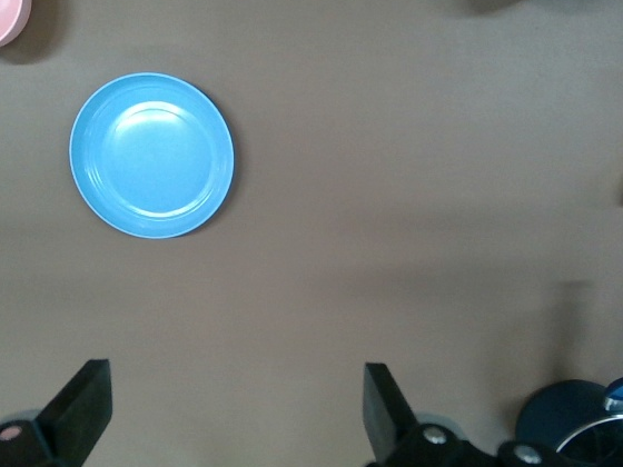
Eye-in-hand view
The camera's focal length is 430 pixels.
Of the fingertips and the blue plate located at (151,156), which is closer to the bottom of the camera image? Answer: the fingertips
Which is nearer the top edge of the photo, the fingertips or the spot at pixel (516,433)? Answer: the fingertips
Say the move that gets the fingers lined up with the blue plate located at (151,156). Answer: left: 13.2cm; up: 9.1cm
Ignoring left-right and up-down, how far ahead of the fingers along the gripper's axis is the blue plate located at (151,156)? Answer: 38.7cm
